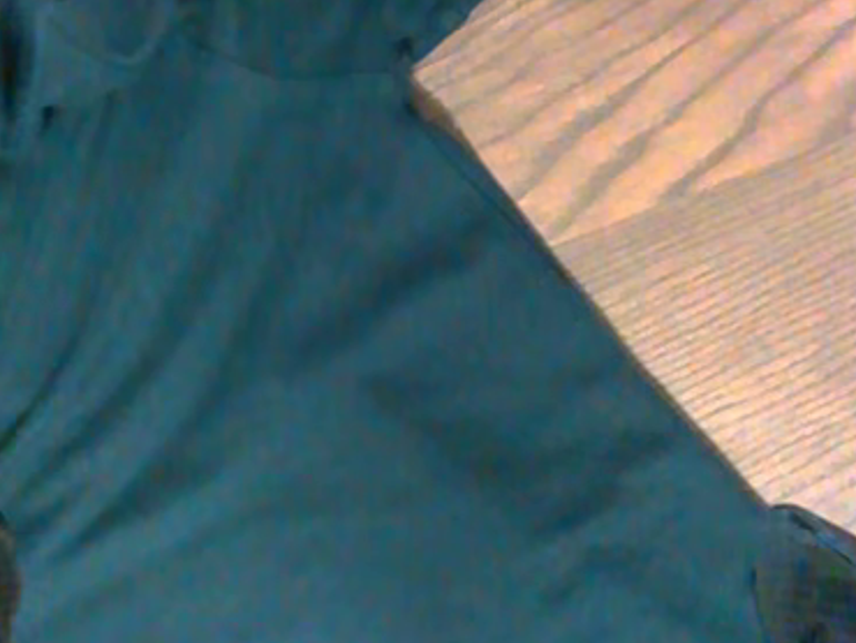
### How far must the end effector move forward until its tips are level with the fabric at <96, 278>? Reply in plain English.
In the pointing direction, the distance still to close between the jaws and the fabric at <96, 278> is 22.7 centimetres.

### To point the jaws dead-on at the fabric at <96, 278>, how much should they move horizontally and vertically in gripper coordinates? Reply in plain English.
In the end effector's frame, pointing the fingers straight at the fabric at <96, 278> calls for a shift of 12.5 centimetres to the left and 5.8 centimetres down.

